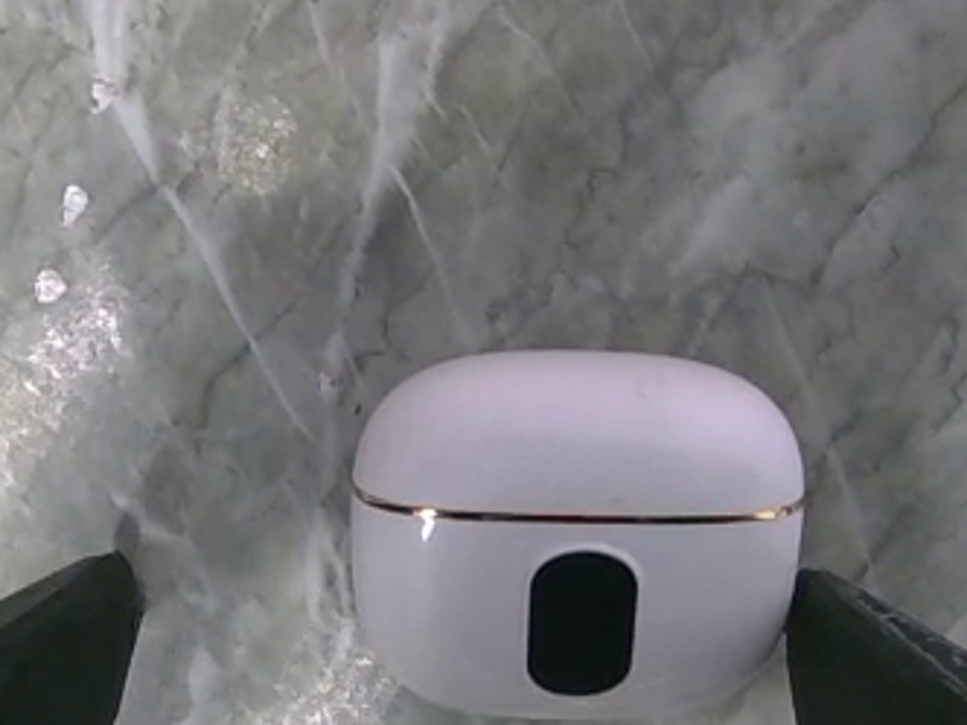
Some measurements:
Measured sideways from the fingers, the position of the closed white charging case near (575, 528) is 0.6 inches to the right.
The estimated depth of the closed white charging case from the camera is 5.0 inches.
